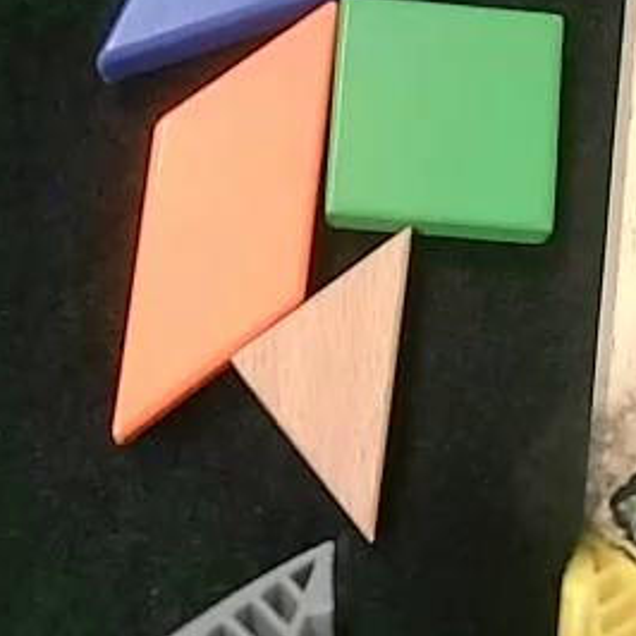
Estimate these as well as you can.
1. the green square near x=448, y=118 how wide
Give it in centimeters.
3.5 centimeters
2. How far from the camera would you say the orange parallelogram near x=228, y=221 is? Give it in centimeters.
16.2 centimeters
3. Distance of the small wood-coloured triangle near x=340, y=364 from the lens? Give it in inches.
6.3 inches
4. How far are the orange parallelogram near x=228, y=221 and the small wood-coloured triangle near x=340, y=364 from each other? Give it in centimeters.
2.7 centimeters
